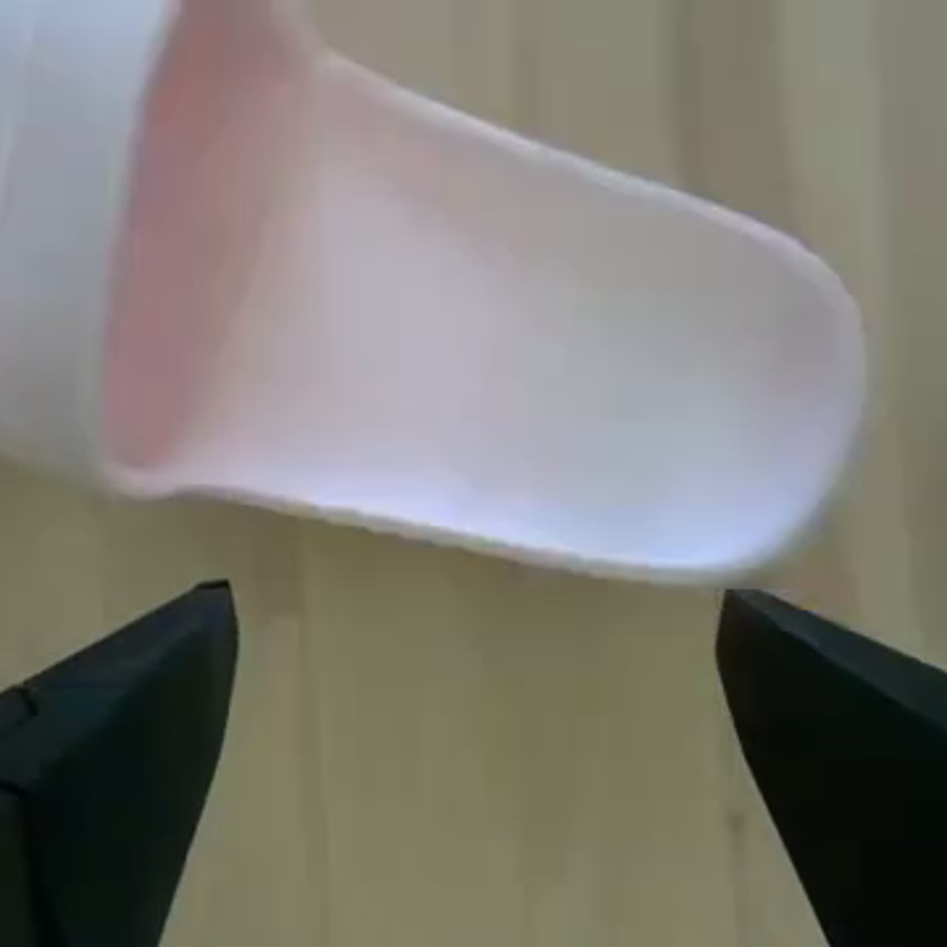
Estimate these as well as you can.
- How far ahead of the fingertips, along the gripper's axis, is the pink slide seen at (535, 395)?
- 9.0 centimetres from the fingertips.
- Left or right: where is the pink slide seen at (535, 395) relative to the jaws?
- Right, judging by the image.
